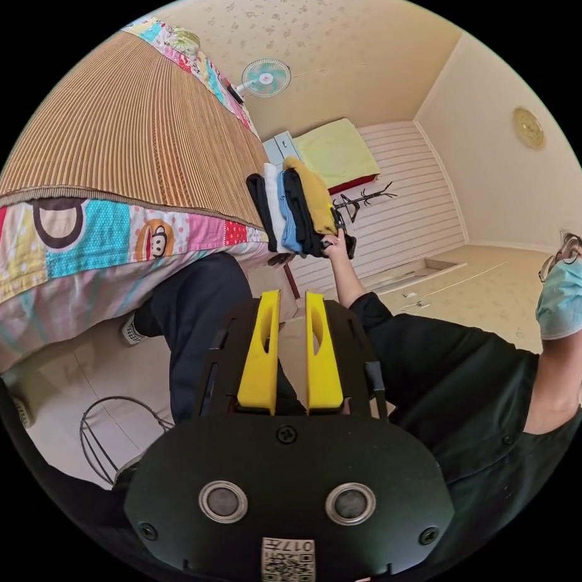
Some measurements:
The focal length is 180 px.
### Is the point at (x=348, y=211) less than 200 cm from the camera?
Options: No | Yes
No

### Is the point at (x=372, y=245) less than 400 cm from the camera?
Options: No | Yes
Yes

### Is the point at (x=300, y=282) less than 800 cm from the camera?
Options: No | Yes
Yes

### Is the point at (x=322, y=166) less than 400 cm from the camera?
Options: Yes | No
Yes

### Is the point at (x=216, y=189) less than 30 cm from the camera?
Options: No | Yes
No

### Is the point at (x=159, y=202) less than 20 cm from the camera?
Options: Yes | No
No

